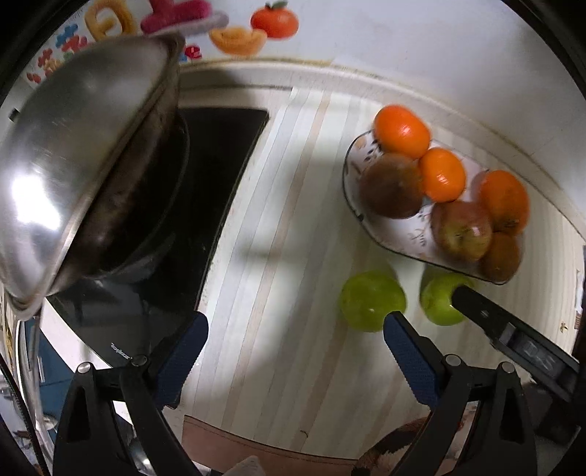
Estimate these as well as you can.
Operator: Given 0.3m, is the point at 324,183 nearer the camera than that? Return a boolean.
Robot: True
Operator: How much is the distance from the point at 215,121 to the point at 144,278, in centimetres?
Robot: Looks like 22.9cm.
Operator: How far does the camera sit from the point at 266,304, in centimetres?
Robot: About 21.9cm.
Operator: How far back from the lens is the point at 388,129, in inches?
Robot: Its depth is about 7.1in.
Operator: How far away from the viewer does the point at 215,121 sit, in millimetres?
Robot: Estimated at 264mm.
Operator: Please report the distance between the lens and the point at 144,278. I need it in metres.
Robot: Approximately 0.224m.
